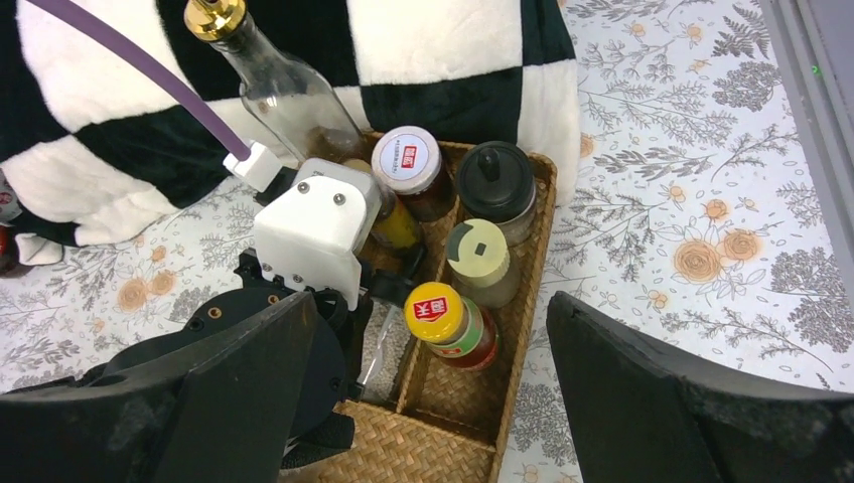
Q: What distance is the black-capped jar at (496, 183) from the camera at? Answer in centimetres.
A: The depth is 33.9 cm.
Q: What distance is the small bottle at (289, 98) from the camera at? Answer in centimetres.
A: The depth is 29.6 cm.
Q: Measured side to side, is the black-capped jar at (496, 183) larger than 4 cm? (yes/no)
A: yes
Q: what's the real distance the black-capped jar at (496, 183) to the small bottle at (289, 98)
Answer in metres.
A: Around 0.162 m.
